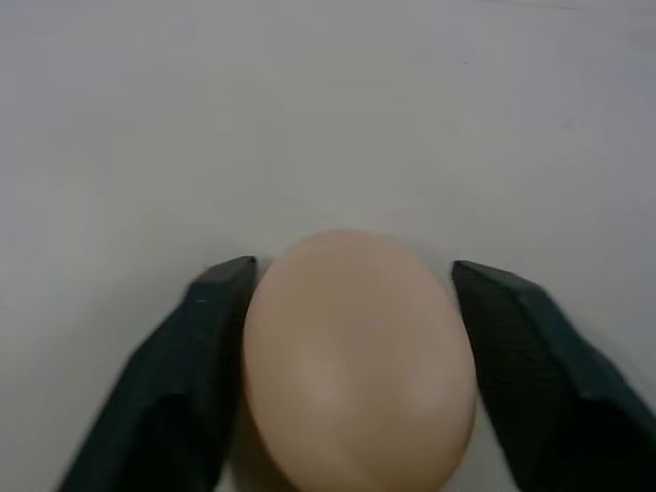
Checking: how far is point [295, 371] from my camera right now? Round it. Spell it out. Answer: seven centimetres
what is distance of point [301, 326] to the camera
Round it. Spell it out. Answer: seven centimetres
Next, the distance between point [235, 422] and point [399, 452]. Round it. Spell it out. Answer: three centimetres
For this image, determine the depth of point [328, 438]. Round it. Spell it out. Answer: six centimetres
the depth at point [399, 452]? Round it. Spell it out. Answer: six centimetres
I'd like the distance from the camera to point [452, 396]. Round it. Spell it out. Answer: seven centimetres
